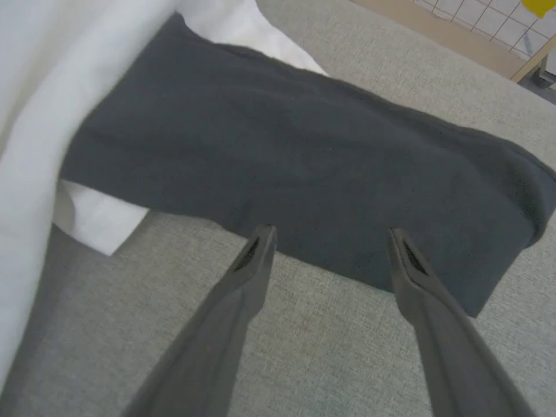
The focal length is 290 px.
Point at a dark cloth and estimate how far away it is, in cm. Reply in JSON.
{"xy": [228, 138], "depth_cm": 15.6}
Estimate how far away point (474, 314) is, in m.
0.147
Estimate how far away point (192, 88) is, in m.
0.163
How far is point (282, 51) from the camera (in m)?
0.188
